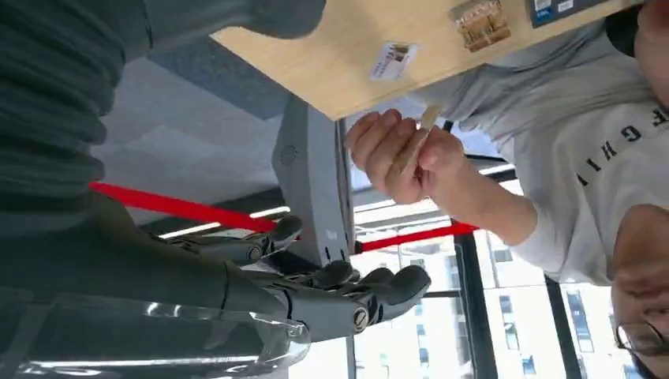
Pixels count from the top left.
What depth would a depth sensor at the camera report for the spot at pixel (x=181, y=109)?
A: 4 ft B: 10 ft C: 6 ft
C
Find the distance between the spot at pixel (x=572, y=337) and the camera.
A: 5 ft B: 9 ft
B
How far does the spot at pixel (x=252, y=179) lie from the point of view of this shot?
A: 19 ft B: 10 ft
B
